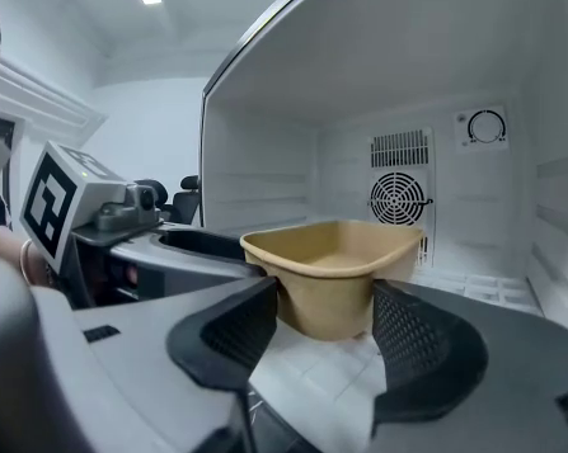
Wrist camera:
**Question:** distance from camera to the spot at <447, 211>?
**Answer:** 0.187 meters

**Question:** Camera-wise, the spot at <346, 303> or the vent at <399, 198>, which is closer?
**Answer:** The spot at <346, 303>

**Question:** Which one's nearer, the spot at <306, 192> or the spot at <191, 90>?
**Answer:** The spot at <306, 192>

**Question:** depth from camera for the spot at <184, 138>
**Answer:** 2.201 meters

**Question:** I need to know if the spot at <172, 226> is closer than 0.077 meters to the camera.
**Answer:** No

